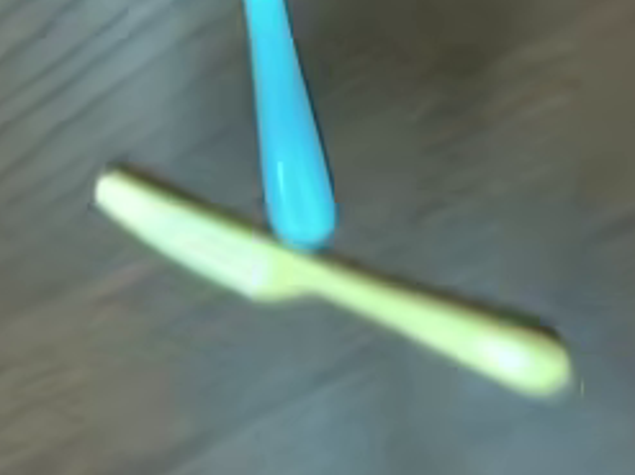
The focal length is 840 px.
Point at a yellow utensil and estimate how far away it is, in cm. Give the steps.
Position in the image: (505, 347)
Edge pixels: (97, 200), (570, 374)
Size in pixels = √((570 − 97)² + (374 − 200)²) = 504 px
True size ≈ 17.7 cm
Depth = focal length × true size ÷ size in pixels = 840 × 17.7 ÷ 504 = 29.5 cm
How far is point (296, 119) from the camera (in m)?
0.274
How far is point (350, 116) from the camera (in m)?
0.273
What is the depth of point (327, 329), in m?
0.297
